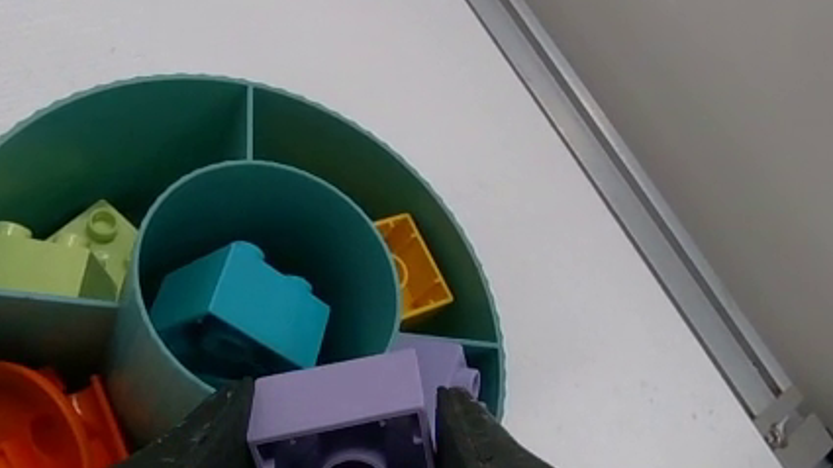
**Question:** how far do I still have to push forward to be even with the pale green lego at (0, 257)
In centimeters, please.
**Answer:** 4.9 cm

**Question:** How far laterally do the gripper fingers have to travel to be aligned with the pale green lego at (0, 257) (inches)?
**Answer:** left 3.4 in

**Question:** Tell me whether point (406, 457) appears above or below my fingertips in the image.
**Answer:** below

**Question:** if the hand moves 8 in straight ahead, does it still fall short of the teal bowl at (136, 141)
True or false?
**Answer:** false

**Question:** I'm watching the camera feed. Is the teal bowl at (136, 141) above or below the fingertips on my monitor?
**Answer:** above

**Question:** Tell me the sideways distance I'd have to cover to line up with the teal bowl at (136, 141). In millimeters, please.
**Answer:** left 64 mm

